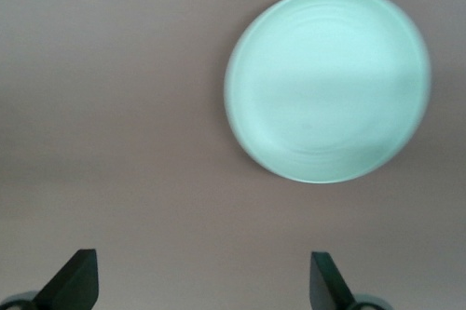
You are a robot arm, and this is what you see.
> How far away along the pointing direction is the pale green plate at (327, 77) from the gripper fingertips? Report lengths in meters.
0.271 m forward.
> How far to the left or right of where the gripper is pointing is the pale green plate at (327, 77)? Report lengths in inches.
It comes to 5.0 in to the right.
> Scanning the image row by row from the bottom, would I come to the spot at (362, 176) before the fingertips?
No.
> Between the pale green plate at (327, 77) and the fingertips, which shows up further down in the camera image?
The fingertips are further down in the camera image.
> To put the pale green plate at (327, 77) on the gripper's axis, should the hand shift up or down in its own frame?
The gripper should go up.
